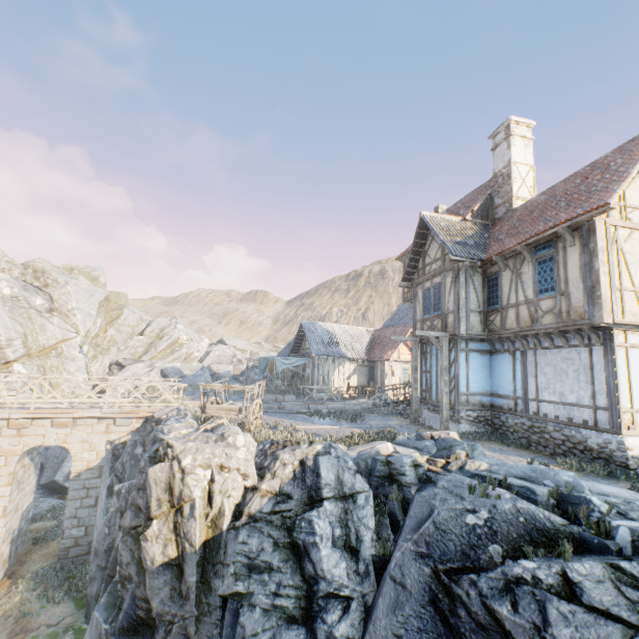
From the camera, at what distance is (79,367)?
97.4 ft

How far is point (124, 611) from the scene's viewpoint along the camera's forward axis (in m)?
8.35

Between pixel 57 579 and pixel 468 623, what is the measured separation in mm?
15457

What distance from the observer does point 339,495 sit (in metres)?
7.73

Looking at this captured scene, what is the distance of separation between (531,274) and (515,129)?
29.8 ft

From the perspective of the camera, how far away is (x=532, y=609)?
473 cm

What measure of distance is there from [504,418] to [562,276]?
5.67 metres

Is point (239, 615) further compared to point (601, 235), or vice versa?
point (601, 235)

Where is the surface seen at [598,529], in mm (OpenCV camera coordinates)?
(4541, 3427, 5386)

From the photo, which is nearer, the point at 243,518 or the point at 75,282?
the point at 243,518

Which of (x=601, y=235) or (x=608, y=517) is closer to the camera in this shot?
(x=608, y=517)

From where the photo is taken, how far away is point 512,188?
15324 mm

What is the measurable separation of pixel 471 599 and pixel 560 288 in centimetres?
894

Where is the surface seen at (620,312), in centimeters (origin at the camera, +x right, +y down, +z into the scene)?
(839, -18, 916)

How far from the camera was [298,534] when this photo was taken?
703 centimetres

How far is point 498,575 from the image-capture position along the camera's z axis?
527cm

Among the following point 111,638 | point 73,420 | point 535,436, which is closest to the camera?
point 111,638

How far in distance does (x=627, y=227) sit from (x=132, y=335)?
4026 centimetres

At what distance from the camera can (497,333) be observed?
41.8ft

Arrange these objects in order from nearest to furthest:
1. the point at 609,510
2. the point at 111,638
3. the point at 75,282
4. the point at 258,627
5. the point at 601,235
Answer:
the point at 609,510 → the point at 258,627 → the point at 111,638 → the point at 601,235 → the point at 75,282

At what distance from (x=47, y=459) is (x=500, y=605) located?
99.4 feet

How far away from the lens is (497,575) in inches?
208

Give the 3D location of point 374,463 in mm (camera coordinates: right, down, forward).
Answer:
(1433, 3707, 8562)
